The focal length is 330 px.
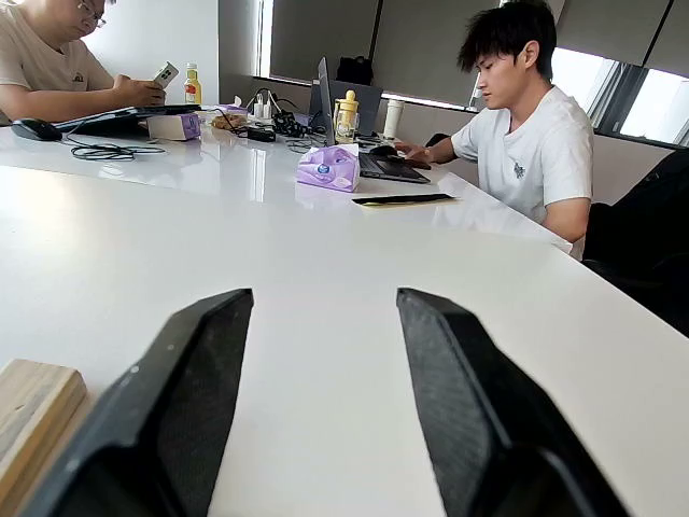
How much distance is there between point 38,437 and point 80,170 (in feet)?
1.714

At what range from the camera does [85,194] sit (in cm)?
42.8

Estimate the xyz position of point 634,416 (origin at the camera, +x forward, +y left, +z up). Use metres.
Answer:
(0.218, -0.201, -0.093)

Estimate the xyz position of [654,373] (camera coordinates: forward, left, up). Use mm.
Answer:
(261, -256, -77)

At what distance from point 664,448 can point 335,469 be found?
0.676 ft

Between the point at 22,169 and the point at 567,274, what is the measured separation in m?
0.780

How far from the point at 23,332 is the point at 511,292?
42.0 cm

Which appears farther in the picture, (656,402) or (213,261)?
(213,261)

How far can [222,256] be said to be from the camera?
0.336 m

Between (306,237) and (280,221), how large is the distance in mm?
57

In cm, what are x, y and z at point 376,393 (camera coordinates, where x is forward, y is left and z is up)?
(20.7, -2.5, -7.4)

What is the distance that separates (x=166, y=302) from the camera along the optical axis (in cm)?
25.9

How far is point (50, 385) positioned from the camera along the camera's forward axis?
6.17 inches

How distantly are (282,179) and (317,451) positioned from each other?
0.567 meters

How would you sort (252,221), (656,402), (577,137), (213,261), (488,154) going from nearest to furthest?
(656,402) → (213,261) → (252,221) → (577,137) → (488,154)

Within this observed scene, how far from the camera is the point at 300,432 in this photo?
177 mm

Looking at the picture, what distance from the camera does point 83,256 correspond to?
0.976 feet

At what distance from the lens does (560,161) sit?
74.4 cm

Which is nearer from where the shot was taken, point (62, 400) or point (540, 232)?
point (62, 400)

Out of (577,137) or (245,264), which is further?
(577,137)

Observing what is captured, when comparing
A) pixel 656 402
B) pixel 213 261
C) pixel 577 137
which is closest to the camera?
pixel 656 402

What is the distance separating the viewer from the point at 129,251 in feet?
1.043

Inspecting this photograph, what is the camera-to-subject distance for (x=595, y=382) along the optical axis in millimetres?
243
